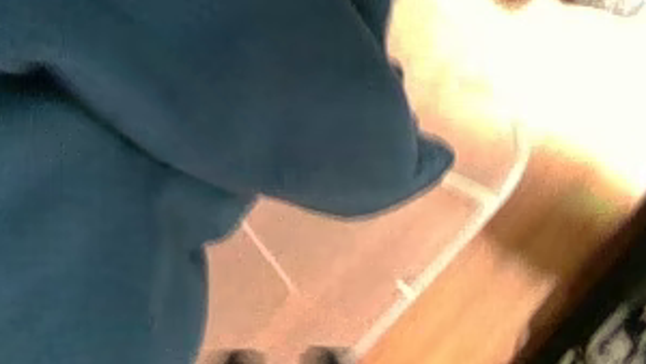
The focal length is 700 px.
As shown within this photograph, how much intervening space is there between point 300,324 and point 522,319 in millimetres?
156

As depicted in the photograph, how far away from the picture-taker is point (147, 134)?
0.474ft

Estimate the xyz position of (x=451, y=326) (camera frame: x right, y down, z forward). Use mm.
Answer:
(76, 86, 429)

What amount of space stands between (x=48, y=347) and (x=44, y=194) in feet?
0.121

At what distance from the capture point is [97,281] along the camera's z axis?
154mm

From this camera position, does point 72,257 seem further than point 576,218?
No

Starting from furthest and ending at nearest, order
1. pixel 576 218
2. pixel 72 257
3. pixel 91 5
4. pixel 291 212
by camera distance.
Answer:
pixel 576 218 → pixel 291 212 → pixel 72 257 → pixel 91 5

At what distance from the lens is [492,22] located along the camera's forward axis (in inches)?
15.20

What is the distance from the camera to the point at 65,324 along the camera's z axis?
0.153 meters

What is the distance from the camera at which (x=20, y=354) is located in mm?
151

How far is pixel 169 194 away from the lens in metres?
0.160

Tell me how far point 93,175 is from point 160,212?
0.065ft

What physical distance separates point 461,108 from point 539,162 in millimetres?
70

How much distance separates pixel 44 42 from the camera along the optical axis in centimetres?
12.3

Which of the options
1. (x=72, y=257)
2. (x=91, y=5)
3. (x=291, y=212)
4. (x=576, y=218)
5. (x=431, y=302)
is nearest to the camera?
(x=91, y=5)

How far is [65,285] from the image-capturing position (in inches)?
5.92

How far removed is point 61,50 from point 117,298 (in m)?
0.060

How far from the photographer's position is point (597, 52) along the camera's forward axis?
1.392 ft

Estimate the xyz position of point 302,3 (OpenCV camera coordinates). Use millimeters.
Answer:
(-4, -38, 146)

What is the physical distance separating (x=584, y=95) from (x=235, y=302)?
0.795 feet

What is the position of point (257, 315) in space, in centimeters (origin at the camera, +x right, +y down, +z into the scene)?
(-3.5, 6.9, 37.0)

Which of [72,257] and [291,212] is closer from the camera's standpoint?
[72,257]

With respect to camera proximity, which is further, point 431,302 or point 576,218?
point 576,218
